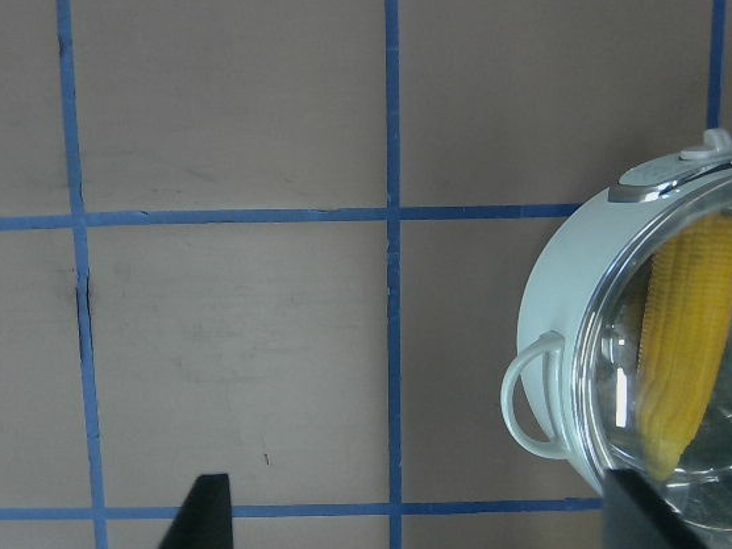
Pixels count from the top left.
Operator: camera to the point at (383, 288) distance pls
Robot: around 47.1 cm
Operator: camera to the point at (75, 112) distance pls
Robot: around 45.3 cm
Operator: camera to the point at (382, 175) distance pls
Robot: around 45.9 cm
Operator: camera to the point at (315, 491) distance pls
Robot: around 49.4 cm
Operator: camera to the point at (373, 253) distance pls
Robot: around 46.7 cm
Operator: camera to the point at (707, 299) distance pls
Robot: around 37.4 cm
